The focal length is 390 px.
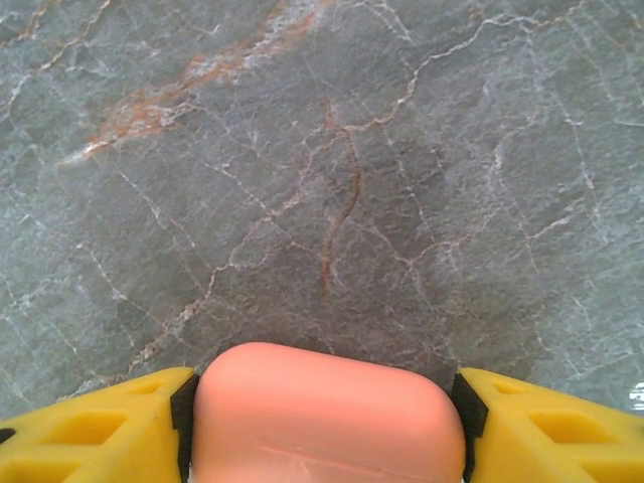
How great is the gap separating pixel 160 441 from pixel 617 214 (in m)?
0.104

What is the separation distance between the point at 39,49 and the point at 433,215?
0.105 meters

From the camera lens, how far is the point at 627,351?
0.290 ft

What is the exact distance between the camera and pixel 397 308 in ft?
0.308

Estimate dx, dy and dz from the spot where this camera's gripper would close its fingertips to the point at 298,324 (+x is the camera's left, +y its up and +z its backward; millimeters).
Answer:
(7, 14, -4)

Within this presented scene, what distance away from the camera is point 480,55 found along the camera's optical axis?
0.085 metres

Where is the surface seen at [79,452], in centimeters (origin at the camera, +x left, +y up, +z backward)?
(3.6, -3.2, -5.8)

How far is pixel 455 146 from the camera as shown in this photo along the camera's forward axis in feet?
0.288

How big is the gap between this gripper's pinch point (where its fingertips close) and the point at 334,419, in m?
0.017

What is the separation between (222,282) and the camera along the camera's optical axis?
0.099 m

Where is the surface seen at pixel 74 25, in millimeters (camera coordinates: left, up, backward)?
(62, 52, -96)

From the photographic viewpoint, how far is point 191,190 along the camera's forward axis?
9.7cm

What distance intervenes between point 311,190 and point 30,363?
93mm

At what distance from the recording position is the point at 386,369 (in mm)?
85

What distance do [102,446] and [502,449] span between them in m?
0.066

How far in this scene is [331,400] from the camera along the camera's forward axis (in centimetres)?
7.8

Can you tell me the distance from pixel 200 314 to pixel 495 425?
0.071 meters

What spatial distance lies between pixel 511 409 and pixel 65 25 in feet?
0.428

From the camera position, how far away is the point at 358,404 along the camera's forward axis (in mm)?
77

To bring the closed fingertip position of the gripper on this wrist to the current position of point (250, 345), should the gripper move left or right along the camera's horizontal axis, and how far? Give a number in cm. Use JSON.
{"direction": "left", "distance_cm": 1.8}

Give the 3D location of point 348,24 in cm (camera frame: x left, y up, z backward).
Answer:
(-0.5, 4.8, -8.8)
